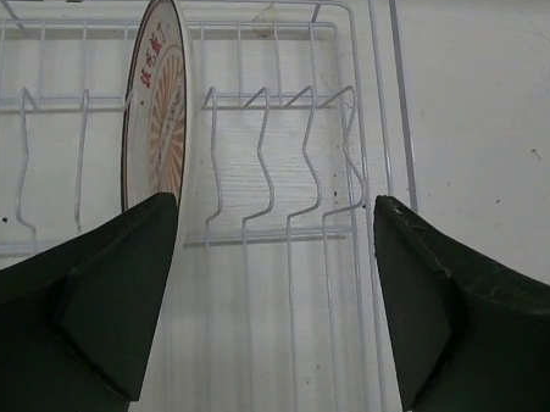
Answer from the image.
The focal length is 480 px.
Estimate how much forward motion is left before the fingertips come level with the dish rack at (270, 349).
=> 1.3 in
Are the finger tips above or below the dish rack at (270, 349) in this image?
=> above
